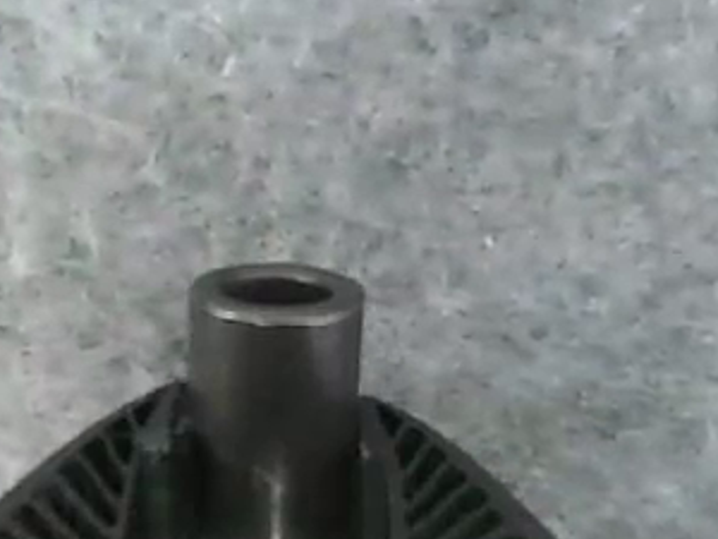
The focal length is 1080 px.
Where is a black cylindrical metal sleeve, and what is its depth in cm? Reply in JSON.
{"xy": [274, 355], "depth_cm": 11.4}
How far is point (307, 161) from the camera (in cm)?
14.2
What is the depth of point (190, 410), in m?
0.122
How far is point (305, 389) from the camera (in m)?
0.115
